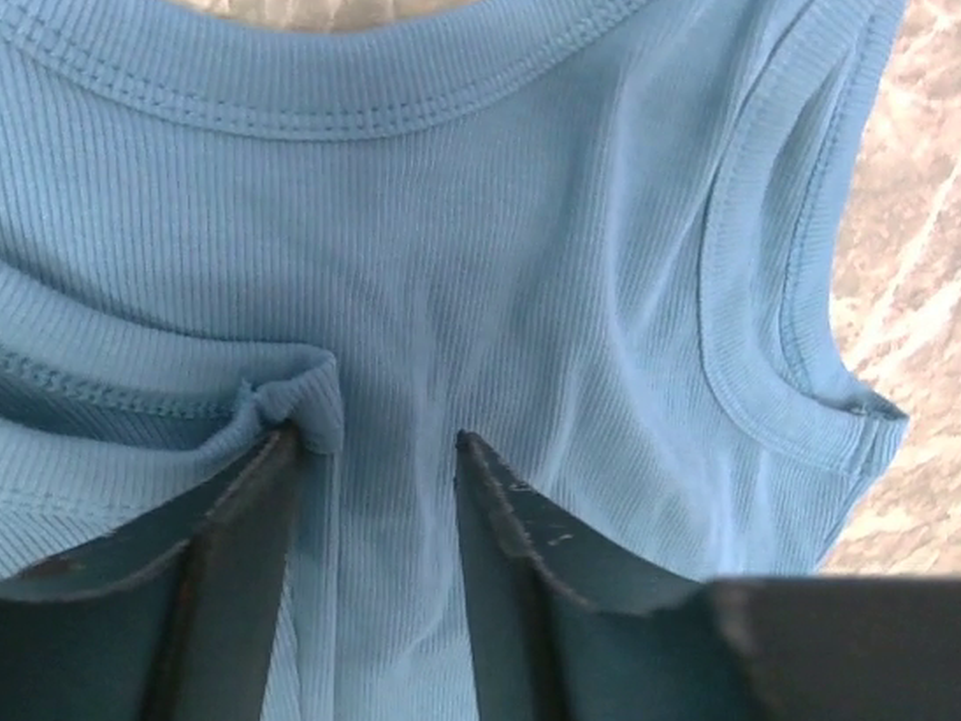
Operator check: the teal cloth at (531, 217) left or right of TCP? right
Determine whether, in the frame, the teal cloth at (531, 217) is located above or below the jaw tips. above
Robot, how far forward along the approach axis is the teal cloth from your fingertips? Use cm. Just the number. 4.0
